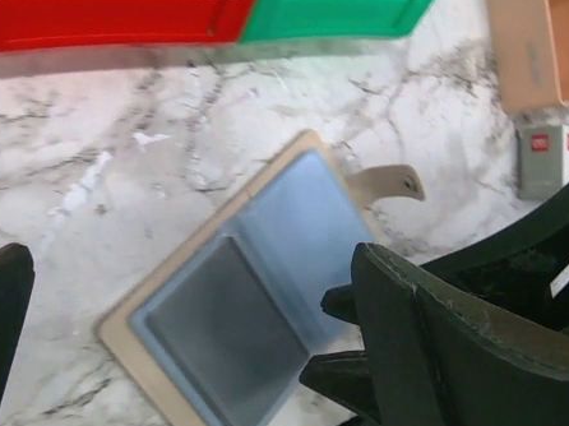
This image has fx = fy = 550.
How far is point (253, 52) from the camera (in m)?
0.294
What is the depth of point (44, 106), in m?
0.234
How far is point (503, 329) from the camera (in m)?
0.086
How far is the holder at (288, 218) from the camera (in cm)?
29.0
